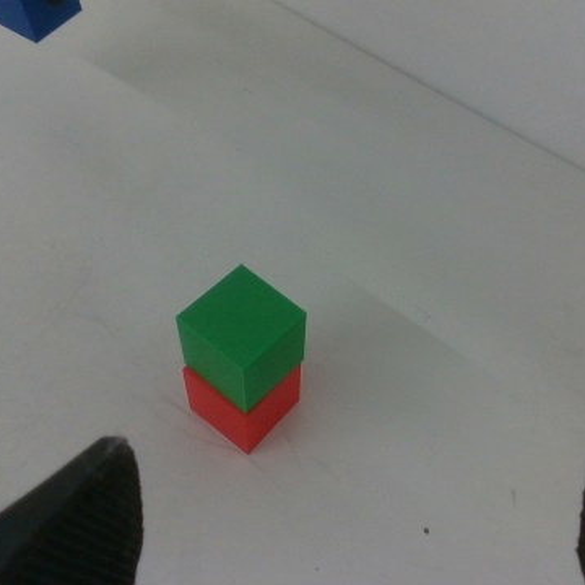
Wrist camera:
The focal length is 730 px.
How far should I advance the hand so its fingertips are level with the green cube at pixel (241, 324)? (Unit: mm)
~254mm
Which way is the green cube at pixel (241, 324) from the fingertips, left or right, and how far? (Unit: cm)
left: 5.3cm
